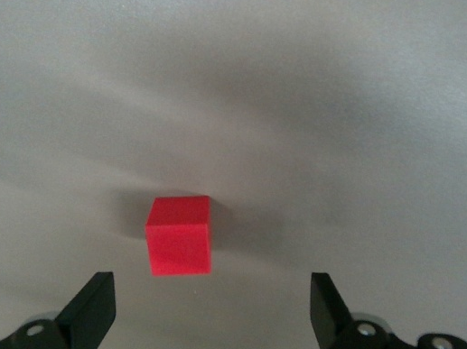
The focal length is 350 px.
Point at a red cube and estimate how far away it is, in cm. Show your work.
Pixel: (179, 236)
Edges: (177, 197), (178, 275)
Span in pixels = √((178 - 177)² + (275 - 197)²) = 78 px
Actual span ≈ 4.8 cm
Distance from the camera = focal length · actual span / span in pixels = 350 · 4.8 / 78 = 21.5 cm
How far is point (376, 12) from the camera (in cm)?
18.6
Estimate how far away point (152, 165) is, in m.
0.219
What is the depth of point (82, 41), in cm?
19.2
